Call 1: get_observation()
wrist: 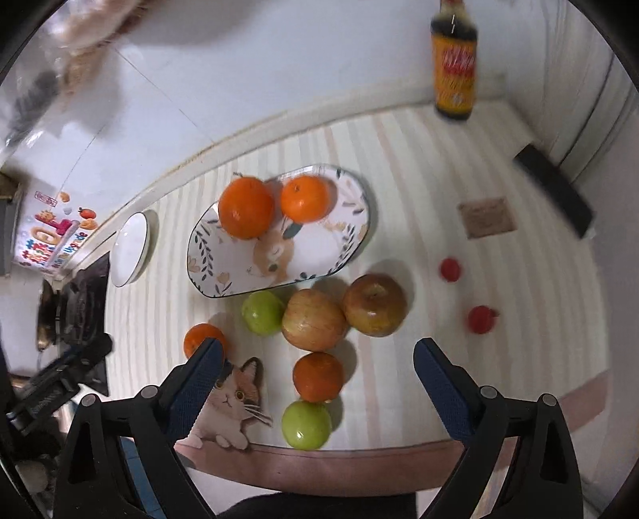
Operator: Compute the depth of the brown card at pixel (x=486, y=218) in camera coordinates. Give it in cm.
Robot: 25.1cm.
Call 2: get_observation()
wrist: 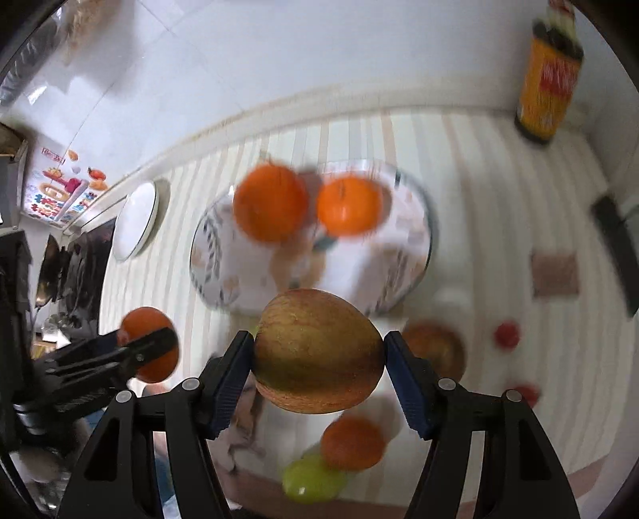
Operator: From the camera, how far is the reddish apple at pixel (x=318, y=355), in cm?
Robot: 9.9cm.
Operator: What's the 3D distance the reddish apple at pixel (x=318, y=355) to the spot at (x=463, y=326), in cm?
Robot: 15.6cm.
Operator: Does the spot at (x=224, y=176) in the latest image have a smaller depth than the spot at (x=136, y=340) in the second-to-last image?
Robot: Yes.
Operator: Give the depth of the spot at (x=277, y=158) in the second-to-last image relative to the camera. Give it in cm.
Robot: 37.8cm.
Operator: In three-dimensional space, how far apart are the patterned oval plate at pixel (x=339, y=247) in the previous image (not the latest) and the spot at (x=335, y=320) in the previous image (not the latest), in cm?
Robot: 9.2cm.
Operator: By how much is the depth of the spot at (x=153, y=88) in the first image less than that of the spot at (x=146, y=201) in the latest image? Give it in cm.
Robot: 16.9cm.
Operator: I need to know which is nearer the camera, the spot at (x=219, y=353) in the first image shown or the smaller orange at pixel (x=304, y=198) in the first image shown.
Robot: The spot at (x=219, y=353) in the first image shown.
